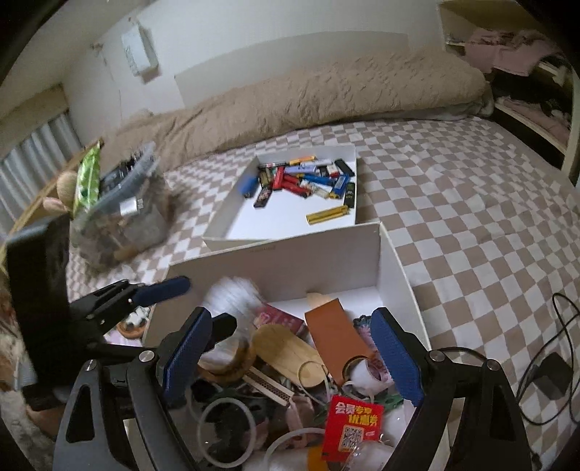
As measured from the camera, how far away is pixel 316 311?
10.05 inches

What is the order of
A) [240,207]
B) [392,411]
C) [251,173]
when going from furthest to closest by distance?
[251,173]
[240,207]
[392,411]

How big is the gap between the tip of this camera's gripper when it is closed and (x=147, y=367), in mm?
87

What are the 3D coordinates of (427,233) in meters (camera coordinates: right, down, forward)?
(0.226, -0.027, 0.324)

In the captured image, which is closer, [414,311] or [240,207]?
[414,311]

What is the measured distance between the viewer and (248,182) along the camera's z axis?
1.764 ft

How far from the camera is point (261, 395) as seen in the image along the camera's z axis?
0.667 ft

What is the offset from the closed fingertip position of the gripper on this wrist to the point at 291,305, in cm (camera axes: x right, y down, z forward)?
(-0.1, 4.2, 17.7)

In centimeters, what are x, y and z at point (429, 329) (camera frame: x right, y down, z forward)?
(17.1, 9.9, 22.8)

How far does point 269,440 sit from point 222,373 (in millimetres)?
98

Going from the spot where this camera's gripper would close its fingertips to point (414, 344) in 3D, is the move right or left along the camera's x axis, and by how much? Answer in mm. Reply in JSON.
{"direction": "right", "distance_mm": 50}

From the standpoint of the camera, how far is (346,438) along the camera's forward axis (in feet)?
0.445

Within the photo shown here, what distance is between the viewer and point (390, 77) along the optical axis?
0.560 metres

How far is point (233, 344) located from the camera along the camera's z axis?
23.5 cm

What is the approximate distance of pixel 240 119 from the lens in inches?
28.08

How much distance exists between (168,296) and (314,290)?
0.611ft

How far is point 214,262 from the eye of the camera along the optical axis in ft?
0.849

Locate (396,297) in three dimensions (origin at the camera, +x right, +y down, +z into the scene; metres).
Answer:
(0.103, 0.047, 0.200)

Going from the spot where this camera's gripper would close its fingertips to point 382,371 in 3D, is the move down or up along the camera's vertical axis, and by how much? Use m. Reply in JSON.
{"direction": "down", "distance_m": 0.079}

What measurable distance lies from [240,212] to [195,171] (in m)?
0.398

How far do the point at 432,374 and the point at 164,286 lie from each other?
20.7 cm

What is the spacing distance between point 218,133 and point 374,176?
0.615m

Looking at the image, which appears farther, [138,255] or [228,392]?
[138,255]

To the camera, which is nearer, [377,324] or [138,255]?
[377,324]

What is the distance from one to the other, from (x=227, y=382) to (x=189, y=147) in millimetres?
871

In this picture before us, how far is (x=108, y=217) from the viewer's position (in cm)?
40.4

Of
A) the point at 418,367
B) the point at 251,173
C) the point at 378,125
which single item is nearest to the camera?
the point at 418,367
